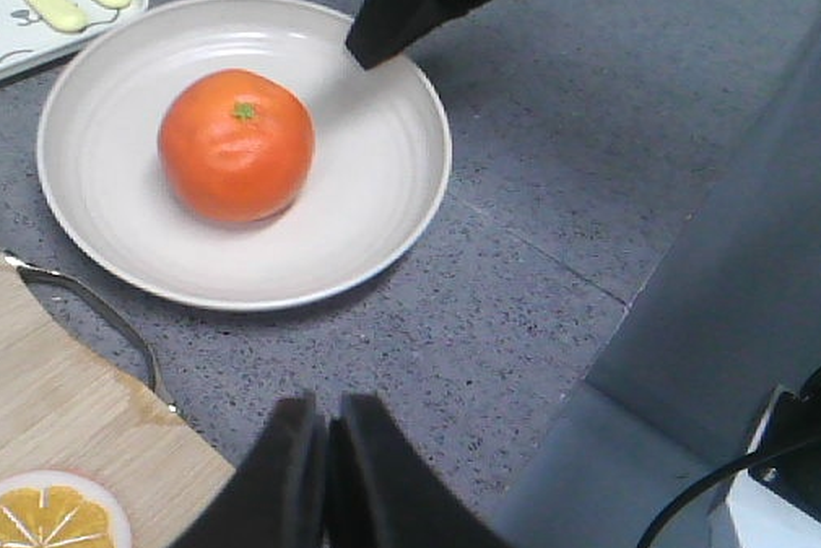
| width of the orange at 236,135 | 7.1 cm |
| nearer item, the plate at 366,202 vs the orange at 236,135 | the orange |
